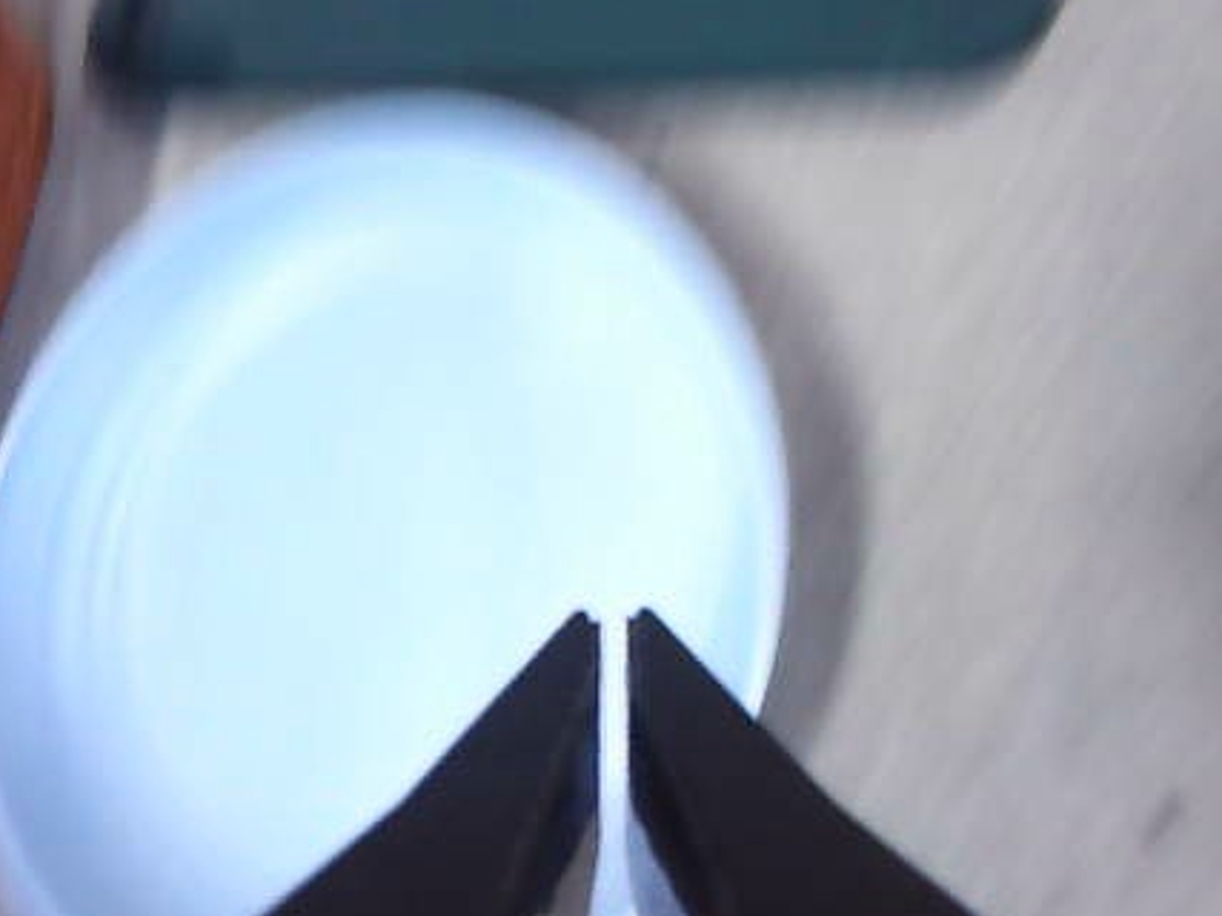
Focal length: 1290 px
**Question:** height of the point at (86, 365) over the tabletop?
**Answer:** 21 mm

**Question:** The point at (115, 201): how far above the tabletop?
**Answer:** 0 mm

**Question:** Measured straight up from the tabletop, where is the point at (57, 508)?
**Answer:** 16 mm

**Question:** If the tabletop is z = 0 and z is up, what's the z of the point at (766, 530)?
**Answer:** 17 mm

